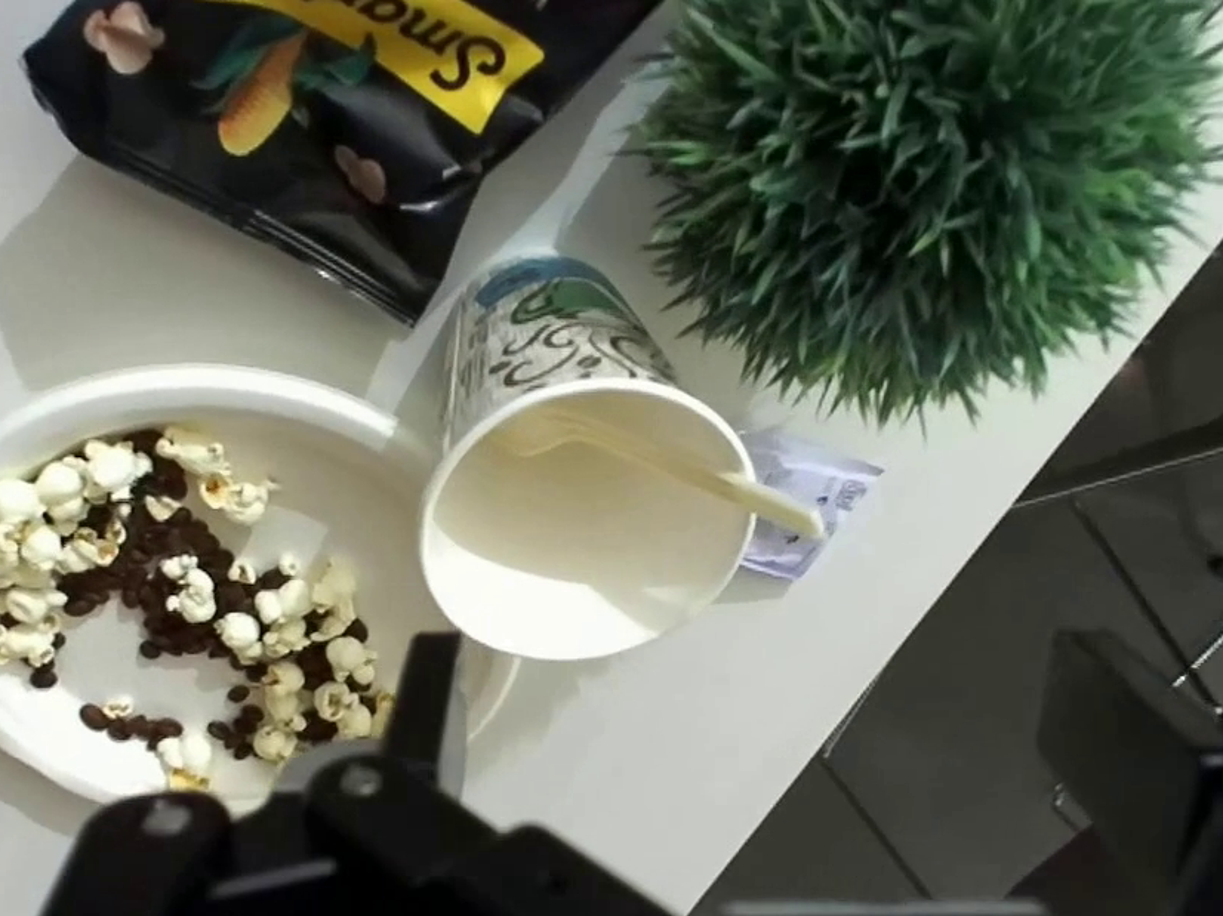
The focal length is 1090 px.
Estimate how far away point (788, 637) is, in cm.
47.0
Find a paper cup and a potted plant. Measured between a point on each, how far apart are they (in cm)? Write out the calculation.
Paper cup: pixel (550, 592), depth ~ 31.0 cm
Potted plant: pixel (935, 194), depth ~ 22.7 cm
Gap across the image ~ 11.9 cm
Depth gap = 31.0 - 22.7 = 8.3 cm
Total distance = sqrt(gap across the image**2 + depth gap**2) = sqrt(11.9**2 + 8.3**2) = 14.5 cm
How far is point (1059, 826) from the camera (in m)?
1.773
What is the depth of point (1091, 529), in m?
1.399
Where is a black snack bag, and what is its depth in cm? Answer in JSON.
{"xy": [267, 163], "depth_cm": 29.9}
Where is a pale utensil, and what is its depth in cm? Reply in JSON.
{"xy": [772, 503], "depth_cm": 26.4}
